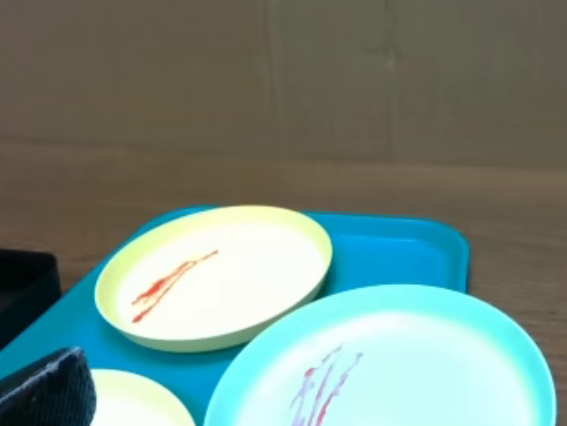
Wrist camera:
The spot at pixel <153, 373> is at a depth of 37.7 centimeters.
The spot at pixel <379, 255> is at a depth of 46.0 centimeters.
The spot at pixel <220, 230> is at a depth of 52.1 centimeters.
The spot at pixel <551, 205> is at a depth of 50.2 centimeters.
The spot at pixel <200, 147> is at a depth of 75.9 centimeters.
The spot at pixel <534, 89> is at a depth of 54.3 centimeters.
